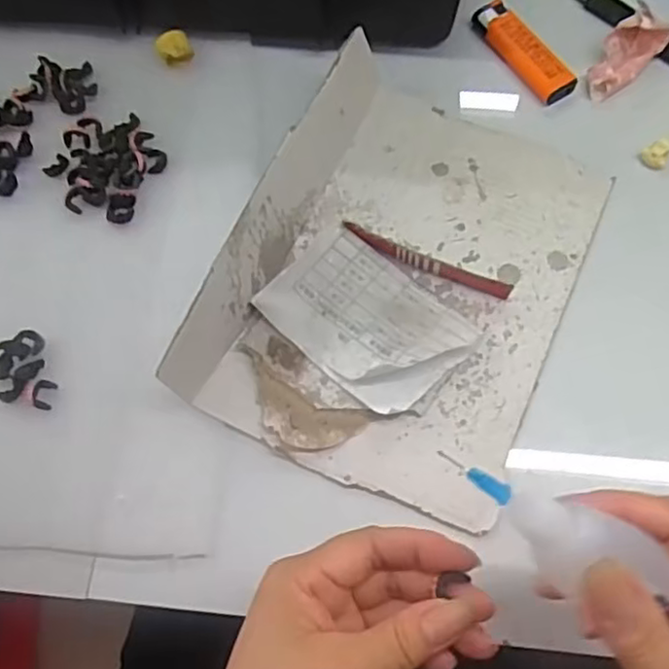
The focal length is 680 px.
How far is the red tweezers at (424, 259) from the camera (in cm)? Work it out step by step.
Opposite edges: (345, 227), (511, 293)
Physical size across the view ≈ 10.1 cm
Size in the image = √((511 - 345)² + (293 - 227)²) = 179 px
Distance from the camera = focal length × physical size / size in the image = 680 × 10.1 / 179 = 38.4 cm
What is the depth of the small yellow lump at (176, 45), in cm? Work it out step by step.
Opposite edges: (166, 31), (180, 63)
Physical size across the view ≈ 2.3 cm
Size in the image = √((180 - 166)² + (63 - 31)²) = 35 px
Distance from the camera = focal length × physical size / size in the image = 680 × 2.3 / 35 = 44.7 cm
